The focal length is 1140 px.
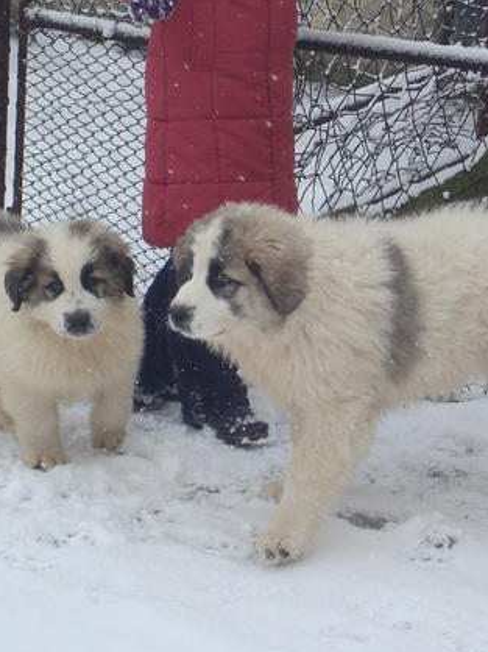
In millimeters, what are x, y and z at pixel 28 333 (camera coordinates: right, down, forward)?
(-753, 24, 3983)

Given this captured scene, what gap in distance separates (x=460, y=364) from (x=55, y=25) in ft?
7.64

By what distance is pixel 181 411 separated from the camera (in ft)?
15.1

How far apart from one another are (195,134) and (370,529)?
150 centimetres

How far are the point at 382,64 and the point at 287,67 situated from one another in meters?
1.19

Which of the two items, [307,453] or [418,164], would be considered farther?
[418,164]

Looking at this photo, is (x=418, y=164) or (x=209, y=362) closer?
(x=209, y=362)

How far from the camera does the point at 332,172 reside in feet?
17.7

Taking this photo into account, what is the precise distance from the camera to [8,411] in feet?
13.4

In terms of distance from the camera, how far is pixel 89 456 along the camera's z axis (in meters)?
4.21

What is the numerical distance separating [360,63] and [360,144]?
38cm

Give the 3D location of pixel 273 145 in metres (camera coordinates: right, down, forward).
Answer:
(0.11, -0.66, 4.15)

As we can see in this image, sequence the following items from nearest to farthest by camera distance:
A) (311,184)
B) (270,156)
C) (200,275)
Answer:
(200,275)
(270,156)
(311,184)

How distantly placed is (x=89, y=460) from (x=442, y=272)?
146cm

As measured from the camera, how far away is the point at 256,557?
3365 millimetres

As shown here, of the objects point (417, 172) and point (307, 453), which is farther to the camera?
point (417, 172)

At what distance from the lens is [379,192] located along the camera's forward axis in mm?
5389

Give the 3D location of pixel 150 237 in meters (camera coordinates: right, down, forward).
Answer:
(-0.35, -0.33, 4.21)

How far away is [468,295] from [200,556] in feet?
3.80

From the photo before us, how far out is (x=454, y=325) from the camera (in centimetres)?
357

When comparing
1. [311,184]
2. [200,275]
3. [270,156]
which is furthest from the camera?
[311,184]

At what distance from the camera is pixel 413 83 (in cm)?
561

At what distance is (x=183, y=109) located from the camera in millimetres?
4017
